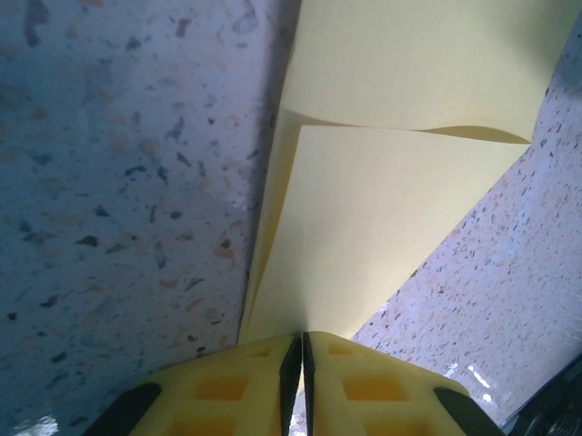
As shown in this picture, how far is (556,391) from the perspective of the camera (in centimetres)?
33.3

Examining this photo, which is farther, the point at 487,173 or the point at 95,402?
the point at 487,173

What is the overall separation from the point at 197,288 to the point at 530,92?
0.111m

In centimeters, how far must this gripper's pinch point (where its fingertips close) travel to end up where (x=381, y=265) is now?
3.2

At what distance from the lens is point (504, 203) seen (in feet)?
0.422

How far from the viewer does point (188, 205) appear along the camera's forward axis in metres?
0.060

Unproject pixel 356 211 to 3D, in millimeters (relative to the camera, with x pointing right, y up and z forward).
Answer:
(15, 1, 83)

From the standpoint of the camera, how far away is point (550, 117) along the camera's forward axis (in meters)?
0.123

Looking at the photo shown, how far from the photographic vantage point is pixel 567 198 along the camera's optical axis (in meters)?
0.164

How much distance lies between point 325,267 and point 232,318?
25 millimetres

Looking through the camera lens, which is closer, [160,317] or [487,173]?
[160,317]

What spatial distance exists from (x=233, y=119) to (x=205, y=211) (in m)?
0.017

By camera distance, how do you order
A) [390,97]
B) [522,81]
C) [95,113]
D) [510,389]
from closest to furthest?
[95,113]
[390,97]
[522,81]
[510,389]

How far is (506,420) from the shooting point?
294 mm

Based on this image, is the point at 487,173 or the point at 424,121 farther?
the point at 487,173

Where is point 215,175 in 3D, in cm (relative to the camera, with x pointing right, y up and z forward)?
(-1.3, 0.7, 6.1)

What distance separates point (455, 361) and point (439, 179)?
11.0 cm

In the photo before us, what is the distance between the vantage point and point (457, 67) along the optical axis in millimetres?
83

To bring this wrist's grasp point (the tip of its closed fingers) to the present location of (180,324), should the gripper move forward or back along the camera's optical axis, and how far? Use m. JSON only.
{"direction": "back", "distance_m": 0.024}

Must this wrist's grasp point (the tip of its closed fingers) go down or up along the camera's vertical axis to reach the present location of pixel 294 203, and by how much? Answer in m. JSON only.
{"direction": "up", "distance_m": 0.037}

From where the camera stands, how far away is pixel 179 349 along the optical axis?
72mm

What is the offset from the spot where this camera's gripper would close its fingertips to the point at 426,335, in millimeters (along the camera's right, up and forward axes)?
(51, -11, 43)

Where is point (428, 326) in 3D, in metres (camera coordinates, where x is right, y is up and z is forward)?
(0.052, -0.041, 0.133)

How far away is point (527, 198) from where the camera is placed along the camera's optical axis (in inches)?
5.45

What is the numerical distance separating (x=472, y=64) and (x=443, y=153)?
0.073ft

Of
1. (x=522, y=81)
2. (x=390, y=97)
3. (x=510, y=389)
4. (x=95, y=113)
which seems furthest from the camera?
(x=510, y=389)

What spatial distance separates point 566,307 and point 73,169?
0.313 metres
